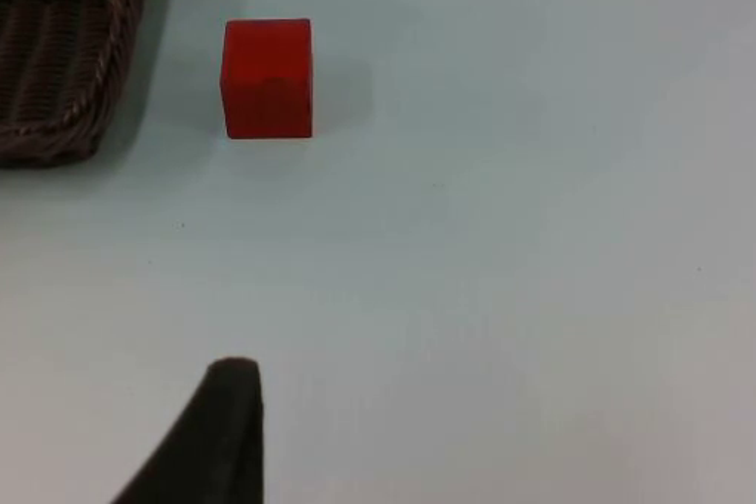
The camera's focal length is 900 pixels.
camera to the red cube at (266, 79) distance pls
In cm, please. The red cube at (266, 79) is at a depth of 48.2 cm.
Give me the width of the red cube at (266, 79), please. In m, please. The red cube at (266, 79) is roughly 0.049 m across.
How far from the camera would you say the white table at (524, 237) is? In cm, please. From where the picture was taken, the white table at (524, 237) is about 46.8 cm away.
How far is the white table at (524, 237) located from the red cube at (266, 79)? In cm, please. A straight line from the white table at (524, 237) to the red cube at (266, 79) would be 15.9 cm long.
